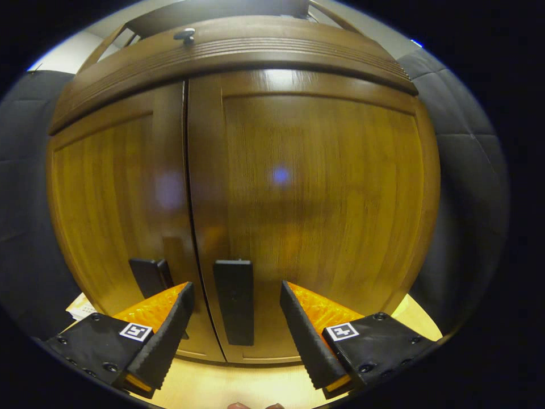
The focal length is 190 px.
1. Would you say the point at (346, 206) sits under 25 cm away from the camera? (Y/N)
Y.
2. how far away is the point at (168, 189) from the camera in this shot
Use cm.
I'd say 14.2 cm.
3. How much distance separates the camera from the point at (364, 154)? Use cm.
Its depth is about 15.0 cm.
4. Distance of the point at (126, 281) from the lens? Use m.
It's roughly 0.161 m from the lens.
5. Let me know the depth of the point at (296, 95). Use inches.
Approximately 5.3 in.
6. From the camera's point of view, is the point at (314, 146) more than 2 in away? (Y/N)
Y.
